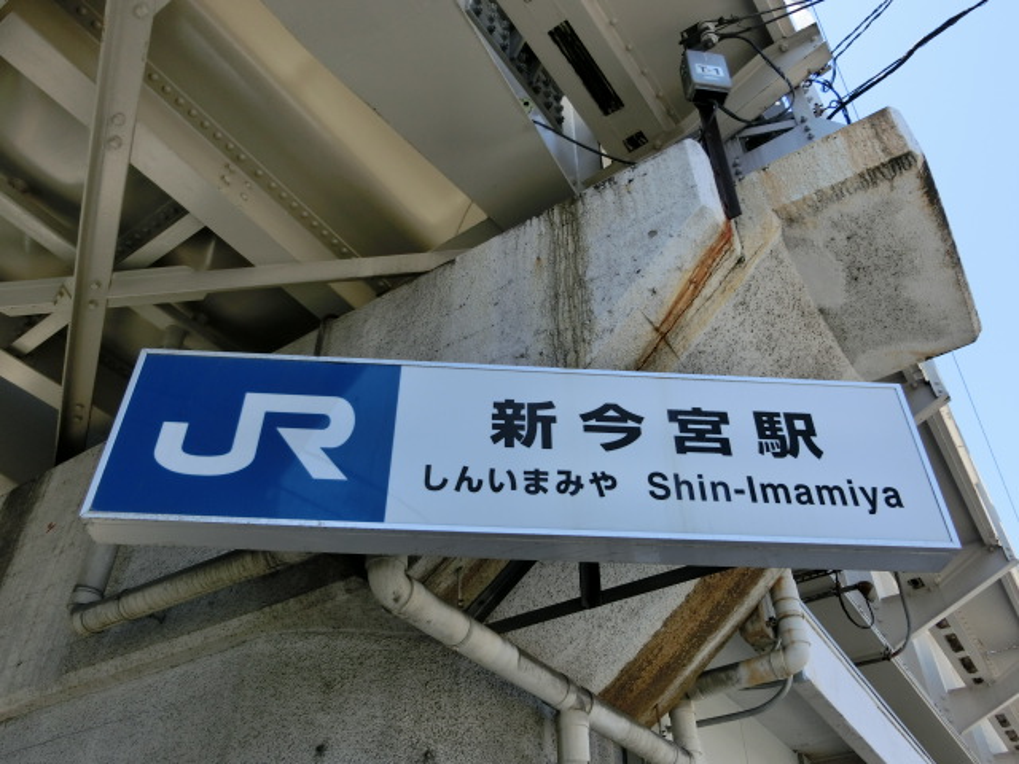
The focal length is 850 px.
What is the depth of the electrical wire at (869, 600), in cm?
575.0
